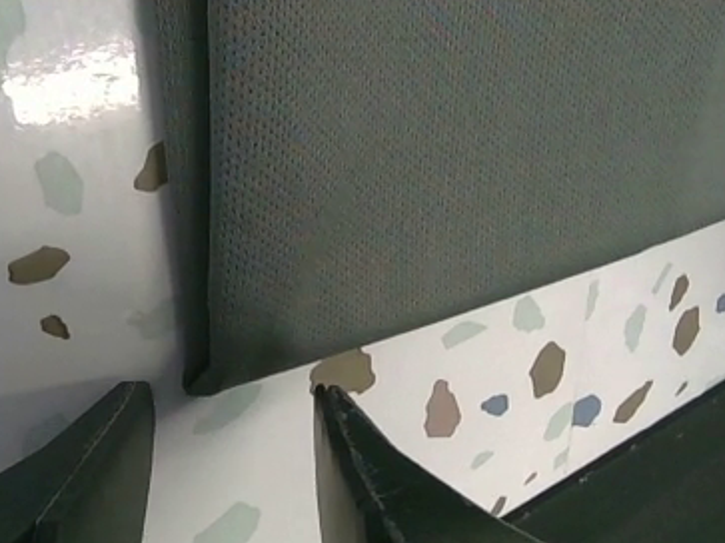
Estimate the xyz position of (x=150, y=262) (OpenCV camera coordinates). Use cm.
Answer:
(-3.9, -0.2, 13.9)

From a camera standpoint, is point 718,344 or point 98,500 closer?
point 98,500

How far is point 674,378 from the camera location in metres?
0.28

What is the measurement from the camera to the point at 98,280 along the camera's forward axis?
134mm

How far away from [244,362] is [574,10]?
10.9 centimetres

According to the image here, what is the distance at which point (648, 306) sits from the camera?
10.01 inches

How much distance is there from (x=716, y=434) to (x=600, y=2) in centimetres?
19.8

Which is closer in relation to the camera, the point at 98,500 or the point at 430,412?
the point at 98,500

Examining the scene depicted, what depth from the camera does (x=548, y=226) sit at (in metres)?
0.21

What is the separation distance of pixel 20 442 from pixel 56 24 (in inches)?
2.91

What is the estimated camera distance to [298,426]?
0.586ft

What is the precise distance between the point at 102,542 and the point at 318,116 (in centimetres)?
8.6

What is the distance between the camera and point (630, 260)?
0.24 m

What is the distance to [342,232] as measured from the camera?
0.16 metres

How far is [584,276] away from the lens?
0.23 metres

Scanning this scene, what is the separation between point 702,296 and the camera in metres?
0.27

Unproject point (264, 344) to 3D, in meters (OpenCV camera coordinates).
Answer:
(-0.020, 0.015, 0.155)

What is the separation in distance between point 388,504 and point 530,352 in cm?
14.3

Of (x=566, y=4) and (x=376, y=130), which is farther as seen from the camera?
(x=566, y=4)

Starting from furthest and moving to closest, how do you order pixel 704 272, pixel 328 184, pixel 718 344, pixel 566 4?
pixel 718 344 → pixel 704 272 → pixel 566 4 → pixel 328 184

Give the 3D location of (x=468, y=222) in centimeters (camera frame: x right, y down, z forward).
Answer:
(2.4, -1.1, 18.6)

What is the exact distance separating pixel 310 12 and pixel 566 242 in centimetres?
10.4

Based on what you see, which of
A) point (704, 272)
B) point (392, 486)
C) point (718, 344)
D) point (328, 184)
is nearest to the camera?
point (392, 486)
